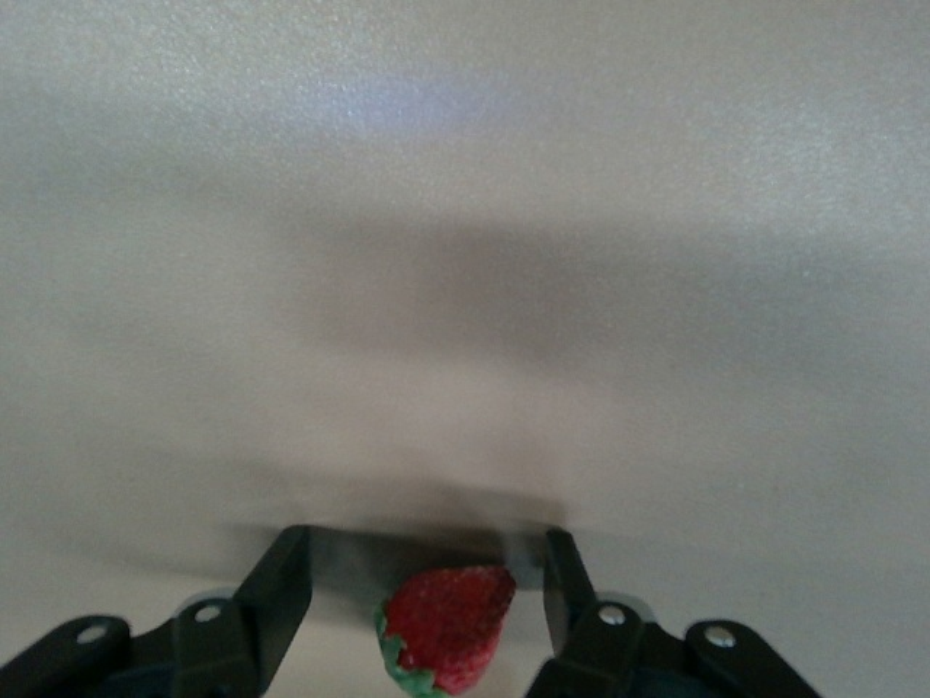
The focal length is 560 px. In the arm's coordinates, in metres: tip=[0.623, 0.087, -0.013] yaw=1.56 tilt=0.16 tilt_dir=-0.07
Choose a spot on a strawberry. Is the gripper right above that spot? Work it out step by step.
Strawberry: at (441, 626)
Spot straight below the gripper: (431, 556)
Gap right in the image ~ 0.004 m
Gap up in the image ~ 0.004 m
Image right, in the arm's axes = (cos(yaw), sin(yaw)) = (cos(1.56), sin(1.56)) = (0.011, 1.000)
Image up, in the arm's axes = (-sin(yaw), cos(yaw)) = (-1.000, 0.011)
Move = gap right * image right + gap up * image up = 0.004 * (0.011, 1.000) + 0.004 * (-1.000, 0.011) = (-0.004, 0.004) m
Goal = tip + move = (0.623, 0.087) + (-0.004, 0.004) = (0.619, 0.091) m
Length of the move = sqrt((-0.004)**2 + 0.004**2) = 0.006 m
Lined up (within 0.02 m)? 0.006 < 0.02, so yes
